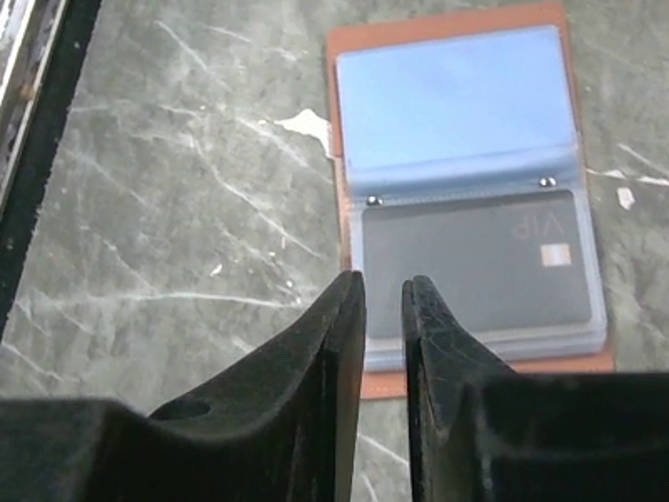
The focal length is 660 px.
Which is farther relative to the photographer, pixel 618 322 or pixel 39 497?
pixel 618 322

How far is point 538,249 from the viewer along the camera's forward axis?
249mm

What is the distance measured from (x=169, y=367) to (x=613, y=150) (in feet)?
0.685

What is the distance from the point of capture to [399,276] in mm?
259

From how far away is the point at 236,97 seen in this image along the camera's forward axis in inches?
11.85

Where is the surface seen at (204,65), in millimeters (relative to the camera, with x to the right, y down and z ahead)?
(-60, -86, 306)

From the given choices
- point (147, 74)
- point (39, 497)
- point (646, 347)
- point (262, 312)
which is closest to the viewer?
point (39, 497)

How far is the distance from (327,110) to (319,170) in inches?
1.09

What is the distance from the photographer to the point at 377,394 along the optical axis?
0.874ft

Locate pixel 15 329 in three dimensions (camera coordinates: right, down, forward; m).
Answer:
(-0.139, 0.034, 0.307)

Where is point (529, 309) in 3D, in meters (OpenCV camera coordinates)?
(0.074, 0.022, 0.245)

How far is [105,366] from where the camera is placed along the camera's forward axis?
296 mm

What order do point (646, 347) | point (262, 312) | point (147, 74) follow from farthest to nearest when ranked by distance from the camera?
point (147, 74) > point (262, 312) > point (646, 347)

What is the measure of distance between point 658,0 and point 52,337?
11.97 inches

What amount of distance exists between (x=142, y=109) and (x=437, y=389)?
26.3 centimetres

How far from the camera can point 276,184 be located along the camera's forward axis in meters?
0.291

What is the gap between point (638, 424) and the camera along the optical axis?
32 mm

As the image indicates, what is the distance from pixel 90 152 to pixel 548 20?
0.213 meters

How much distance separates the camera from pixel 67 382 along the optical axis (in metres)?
0.299

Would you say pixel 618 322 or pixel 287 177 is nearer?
pixel 618 322

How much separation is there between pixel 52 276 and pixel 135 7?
13.1 centimetres

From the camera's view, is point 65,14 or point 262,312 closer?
point 262,312

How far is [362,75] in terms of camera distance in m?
0.276
